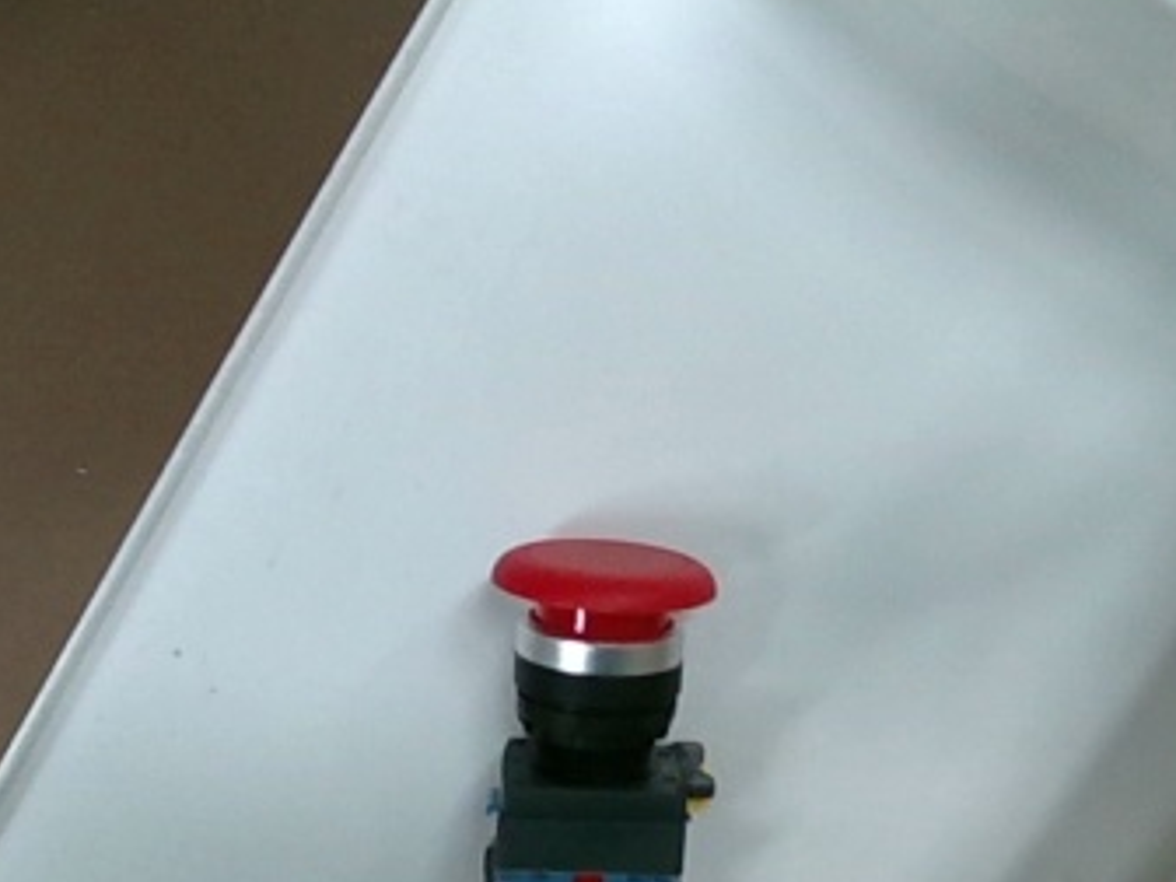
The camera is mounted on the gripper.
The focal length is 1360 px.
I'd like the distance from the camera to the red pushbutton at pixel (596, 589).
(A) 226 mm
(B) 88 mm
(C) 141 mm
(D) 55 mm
A
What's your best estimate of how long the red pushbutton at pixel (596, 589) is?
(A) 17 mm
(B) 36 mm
B
